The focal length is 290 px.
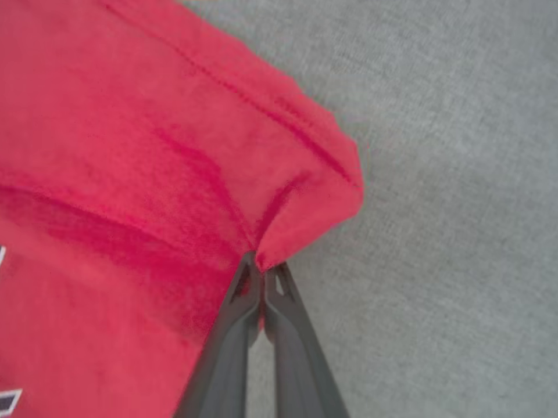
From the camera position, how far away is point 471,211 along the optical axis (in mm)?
133

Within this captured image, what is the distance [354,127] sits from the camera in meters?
0.127

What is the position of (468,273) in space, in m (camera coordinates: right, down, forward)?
(0.084, 0.029, 0.133)

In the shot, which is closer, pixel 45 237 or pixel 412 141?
pixel 45 237

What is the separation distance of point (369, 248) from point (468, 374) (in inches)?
3.01

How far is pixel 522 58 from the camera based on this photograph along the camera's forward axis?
13.6 centimetres

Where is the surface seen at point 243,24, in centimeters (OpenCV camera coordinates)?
(-1.5, -8.0, 12.2)

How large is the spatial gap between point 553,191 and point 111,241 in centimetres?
19.8

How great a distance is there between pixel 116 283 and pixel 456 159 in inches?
6.10

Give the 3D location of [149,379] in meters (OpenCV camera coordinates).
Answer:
(-0.056, 0.075, 0.120)

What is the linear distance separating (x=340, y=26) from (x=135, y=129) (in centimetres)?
9.9

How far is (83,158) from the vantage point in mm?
114

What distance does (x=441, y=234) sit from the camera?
0.131m

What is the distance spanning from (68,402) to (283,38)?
0.627ft

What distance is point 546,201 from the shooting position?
0.447 ft

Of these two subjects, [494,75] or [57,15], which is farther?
[494,75]

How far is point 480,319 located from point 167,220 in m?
0.146

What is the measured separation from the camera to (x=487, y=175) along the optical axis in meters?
0.133

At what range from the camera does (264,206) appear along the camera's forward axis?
0.116m

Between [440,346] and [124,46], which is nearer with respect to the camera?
[124,46]

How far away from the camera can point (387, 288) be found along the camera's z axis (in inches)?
5.13
